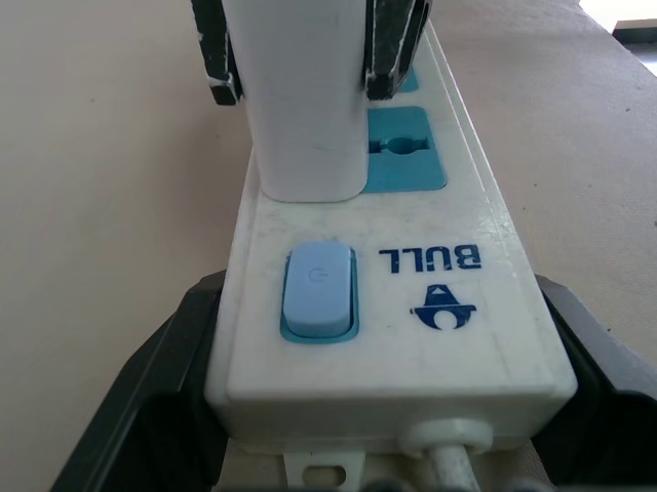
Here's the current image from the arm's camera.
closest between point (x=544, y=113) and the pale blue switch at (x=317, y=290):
pale blue switch at (x=317, y=290)
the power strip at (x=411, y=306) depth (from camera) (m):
0.07
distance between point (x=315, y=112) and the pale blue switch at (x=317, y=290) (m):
0.03
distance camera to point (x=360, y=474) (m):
0.08
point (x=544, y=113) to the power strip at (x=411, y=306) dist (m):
0.14
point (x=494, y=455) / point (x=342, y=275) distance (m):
0.05
